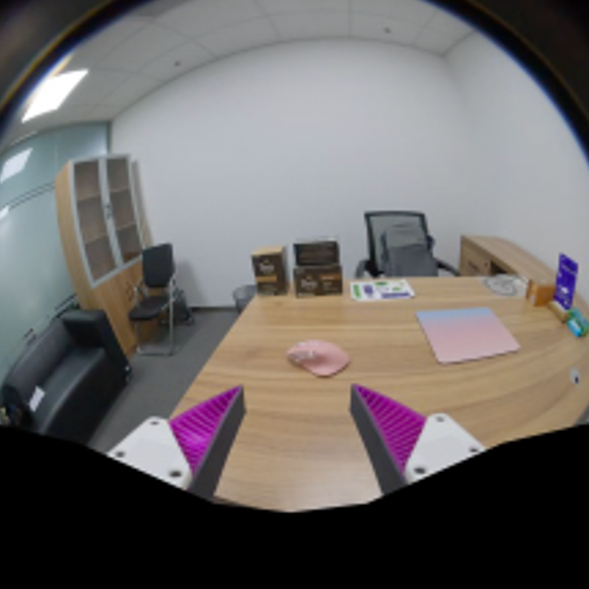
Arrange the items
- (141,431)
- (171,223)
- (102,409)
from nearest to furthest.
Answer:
(141,431) → (102,409) → (171,223)

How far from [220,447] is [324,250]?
65.5 cm

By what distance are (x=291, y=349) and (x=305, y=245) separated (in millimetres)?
343

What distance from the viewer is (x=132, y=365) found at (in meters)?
1.659

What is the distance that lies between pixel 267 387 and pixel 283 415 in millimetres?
76

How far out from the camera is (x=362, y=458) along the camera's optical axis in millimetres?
264

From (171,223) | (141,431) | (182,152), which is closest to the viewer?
(141,431)

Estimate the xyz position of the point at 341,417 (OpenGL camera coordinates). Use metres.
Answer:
(0.075, -0.196, -0.341)

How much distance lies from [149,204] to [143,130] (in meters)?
0.878

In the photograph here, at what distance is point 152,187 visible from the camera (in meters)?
1.932

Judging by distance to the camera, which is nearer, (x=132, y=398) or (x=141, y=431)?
(x=141, y=431)

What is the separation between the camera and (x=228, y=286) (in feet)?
7.495

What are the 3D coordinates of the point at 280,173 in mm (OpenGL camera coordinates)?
(-108, 977, -1771)

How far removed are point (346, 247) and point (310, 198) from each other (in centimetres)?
50.4

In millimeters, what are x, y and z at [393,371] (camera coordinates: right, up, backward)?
(190, -147, -417)

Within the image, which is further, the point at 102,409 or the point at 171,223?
the point at 171,223

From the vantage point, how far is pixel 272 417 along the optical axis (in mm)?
357

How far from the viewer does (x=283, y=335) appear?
58.2cm

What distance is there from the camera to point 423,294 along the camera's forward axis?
67.1cm

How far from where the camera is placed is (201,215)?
2.013 metres

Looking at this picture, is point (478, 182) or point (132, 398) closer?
point (132, 398)

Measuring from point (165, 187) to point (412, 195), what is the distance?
2240 mm

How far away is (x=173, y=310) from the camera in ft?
7.492
